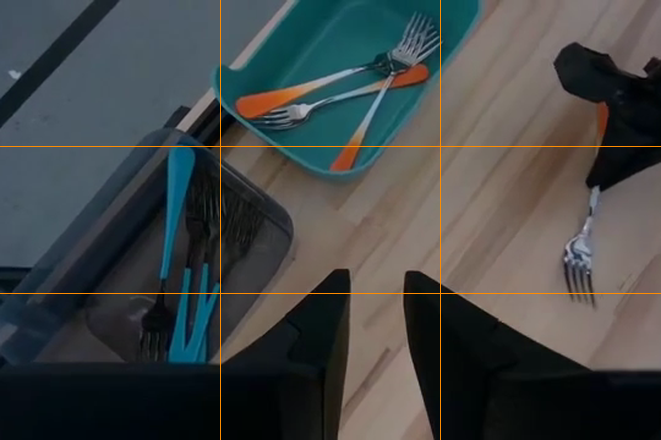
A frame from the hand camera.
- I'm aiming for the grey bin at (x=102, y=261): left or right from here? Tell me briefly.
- It's left for the grey bin at (x=102, y=261).
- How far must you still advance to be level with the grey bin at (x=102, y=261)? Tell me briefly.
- The grey bin at (x=102, y=261): 209 millimeters.
